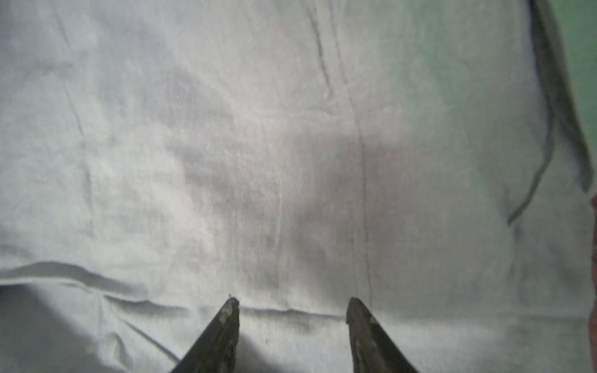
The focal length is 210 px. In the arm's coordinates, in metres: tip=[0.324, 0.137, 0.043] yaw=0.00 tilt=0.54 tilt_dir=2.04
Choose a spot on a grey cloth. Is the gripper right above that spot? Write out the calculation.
Grey cloth: at (293, 156)
Going straight down, the gripper lands at: (303, 277)
Error right in the image ≈ -0.005 m
Error up in the image ≈ 0.068 m
Image right, in the arm's axes = (cos(yaw), sin(yaw)) = (cos(0.00), sin(0.00)) = (1.000, 0.000)
Image up, in the arm's axes = (-sin(yaw), cos(yaw)) = (0.000, 1.000)
Move = error right × image right + error up × image up = -0.005 × (1.000, 0.000) + 0.068 × (0.000, 1.000) = (-0.005, 0.068) m
Goal = tip + move = (0.324, 0.137) + (-0.005, 0.068) = (0.319, 0.205) m
Length of the move = √((-0.005)² + 0.068²) = 0.068 m
Lined up (within 0.02 m)? 0.068 ≥ 0.02, so no
